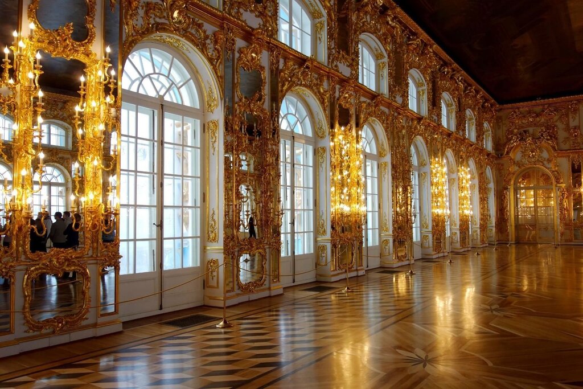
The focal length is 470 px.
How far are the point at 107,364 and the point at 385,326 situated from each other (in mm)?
3437

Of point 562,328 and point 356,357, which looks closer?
point 356,357

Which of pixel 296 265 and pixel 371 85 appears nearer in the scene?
pixel 296 265

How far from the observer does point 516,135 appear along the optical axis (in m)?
24.9

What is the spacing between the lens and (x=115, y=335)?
19.1ft

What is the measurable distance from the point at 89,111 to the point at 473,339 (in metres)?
5.34

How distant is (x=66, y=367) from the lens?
455 cm

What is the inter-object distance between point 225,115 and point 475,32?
11858 mm

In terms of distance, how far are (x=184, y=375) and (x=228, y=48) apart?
18.2 ft

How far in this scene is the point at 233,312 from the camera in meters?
7.25

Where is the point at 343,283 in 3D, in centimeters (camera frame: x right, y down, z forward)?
(114, 196, 1039)

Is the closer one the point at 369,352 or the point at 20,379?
the point at 20,379

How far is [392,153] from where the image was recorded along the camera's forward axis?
45.5 ft

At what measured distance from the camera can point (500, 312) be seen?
7047 mm

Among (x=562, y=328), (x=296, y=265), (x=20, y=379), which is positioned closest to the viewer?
(x=20, y=379)

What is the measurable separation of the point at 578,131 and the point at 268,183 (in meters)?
20.6

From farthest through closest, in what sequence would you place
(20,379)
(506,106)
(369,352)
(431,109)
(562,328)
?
(506,106) → (431,109) → (562,328) → (369,352) → (20,379)

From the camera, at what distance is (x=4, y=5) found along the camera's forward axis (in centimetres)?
506

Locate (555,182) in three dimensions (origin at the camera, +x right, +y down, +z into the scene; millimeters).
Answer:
(13278, -600, 23641)

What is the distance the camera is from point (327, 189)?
35.2ft

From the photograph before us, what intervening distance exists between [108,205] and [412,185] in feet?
37.0

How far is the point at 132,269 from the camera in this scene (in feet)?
22.0

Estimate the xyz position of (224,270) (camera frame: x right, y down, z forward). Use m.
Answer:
(-1.08, 1.23, 7.57)
